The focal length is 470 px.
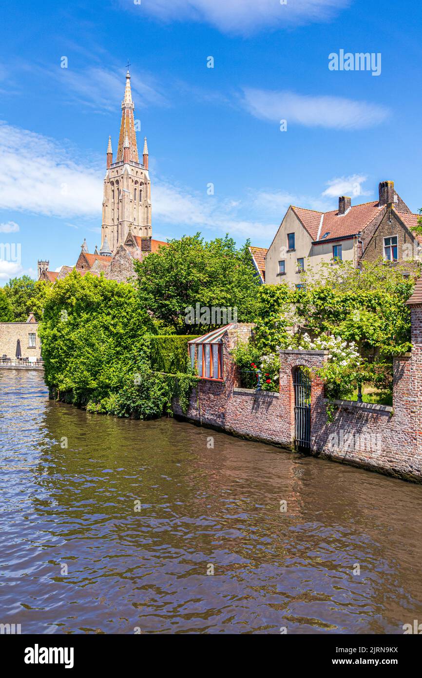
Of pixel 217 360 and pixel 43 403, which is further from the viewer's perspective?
pixel 43 403

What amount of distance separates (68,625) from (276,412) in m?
11.7

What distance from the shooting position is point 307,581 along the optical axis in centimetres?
812

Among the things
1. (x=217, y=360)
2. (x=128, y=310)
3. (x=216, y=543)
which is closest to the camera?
(x=216, y=543)

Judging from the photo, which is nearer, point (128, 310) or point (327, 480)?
point (327, 480)

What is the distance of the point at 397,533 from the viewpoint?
9.82 meters

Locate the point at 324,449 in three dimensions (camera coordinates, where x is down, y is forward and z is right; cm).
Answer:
(366, 1558, 374)

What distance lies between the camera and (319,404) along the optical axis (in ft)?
51.7

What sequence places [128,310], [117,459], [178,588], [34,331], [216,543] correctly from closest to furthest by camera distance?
[178,588]
[216,543]
[117,459]
[128,310]
[34,331]

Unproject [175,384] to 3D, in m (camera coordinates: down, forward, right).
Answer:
(2.31, 23.89, -1.79)

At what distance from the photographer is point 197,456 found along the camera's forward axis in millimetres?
16547

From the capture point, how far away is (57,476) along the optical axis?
14242 mm

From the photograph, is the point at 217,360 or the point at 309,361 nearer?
the point at 309,361

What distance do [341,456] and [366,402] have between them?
6.28 ft

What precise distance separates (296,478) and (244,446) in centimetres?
450

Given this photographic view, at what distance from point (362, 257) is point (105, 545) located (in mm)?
28211

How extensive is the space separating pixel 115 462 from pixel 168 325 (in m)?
14.6

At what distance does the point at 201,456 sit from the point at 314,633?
32.7ft

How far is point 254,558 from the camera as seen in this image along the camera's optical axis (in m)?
8.95

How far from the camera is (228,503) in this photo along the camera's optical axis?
464 inches

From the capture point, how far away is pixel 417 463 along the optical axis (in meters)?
12.6

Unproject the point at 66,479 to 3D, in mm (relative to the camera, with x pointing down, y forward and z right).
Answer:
(4141, 13883, -4270)

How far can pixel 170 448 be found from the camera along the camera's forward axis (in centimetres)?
1770
